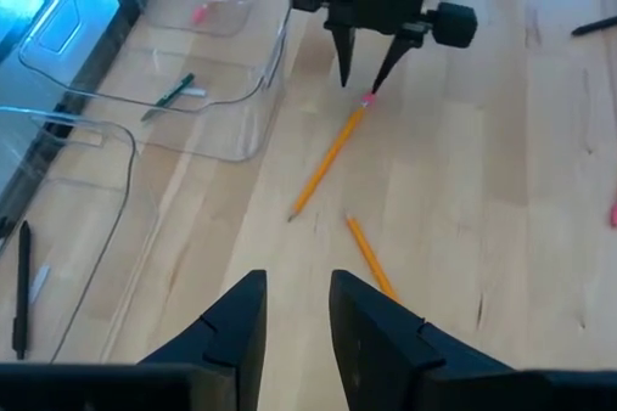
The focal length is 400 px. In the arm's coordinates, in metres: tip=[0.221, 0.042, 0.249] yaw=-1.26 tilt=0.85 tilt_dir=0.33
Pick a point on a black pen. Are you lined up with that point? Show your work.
Black pen: pixel (23, 263)
Spot straight below the gripper: (287, 392)
Gap right in the image ~ -0.264 m
Gap up in the image ~ 0.123 m
Image right, in the arm's axes = (cos(yaw), sin(yaw)) = (cos(-1.26), sin(-1.26)) = (0.306, -0.952)
Image up, in the arm's axes = (-sin(yaw), cos(yaw)) = (0.952, 0.306)
Move = gap right * image right + gap up * image up = -0.264 * (0.306, -0.952) + 0.123 * (0.952, 0.306) = (0.036, 0.289) m
New position = tip + move = (0.221, 0.042) + (0.036, 0.289) = (0.257, 0.331) m
Length of the move = sqrt(0.036**2 + 0.289**2) = 0.291 m
Lined up (within 0.02 m)? 0.291 >= 0.02, so no
